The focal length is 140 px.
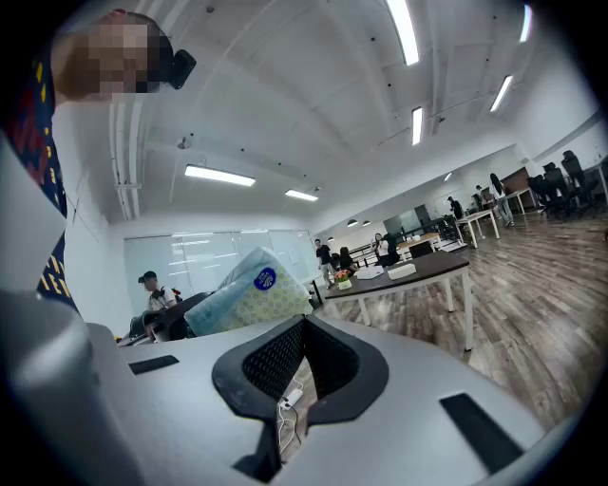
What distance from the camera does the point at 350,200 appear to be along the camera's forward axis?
464.3 centimetres

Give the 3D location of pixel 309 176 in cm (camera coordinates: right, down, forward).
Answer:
(15.0, -217.8, 424.7)

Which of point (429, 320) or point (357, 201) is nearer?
point (429, 320)

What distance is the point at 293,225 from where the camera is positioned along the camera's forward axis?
487.7cm

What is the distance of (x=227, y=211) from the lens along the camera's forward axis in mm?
3360

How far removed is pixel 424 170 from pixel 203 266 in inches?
243.25

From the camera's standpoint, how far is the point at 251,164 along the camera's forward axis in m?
2.91

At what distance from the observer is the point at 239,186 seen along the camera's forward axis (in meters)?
3.31

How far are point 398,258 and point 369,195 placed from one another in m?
2.19

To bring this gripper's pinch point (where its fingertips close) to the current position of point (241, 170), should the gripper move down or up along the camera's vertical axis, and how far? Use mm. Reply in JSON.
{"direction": "up", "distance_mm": 1794}

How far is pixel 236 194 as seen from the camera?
3443mm

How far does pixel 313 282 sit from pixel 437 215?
7085 millimetres

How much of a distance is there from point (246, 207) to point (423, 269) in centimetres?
405.1

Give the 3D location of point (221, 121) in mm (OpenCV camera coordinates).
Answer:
(-1367, -2047, 1744)

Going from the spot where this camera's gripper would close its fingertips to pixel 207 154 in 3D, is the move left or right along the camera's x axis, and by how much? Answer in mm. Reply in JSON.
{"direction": "left", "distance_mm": 1857}

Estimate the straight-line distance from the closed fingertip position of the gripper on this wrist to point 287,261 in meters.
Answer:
4.04

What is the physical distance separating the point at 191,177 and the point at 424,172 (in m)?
6.02

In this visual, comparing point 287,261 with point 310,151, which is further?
point 287,261

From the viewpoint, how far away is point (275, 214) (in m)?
4.53

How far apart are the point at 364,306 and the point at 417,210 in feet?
23.41

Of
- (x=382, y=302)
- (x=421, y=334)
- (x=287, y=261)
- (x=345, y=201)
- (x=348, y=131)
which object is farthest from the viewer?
(x=345, y=201)

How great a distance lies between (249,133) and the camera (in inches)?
86.08

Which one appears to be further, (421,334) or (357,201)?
(357,201)

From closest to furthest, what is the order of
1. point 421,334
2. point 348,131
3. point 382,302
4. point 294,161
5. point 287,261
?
1. point 421,334
2. point 382,302
3. point 348,131
4. point 294,161
5. point 287,261

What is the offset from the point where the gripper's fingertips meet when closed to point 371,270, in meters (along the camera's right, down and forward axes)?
(0.698, 0.201, 1.276)

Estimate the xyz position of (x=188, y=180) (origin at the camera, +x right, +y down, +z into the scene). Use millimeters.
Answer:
(-2544, -1421, 2496)

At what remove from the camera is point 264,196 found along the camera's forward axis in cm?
409.2
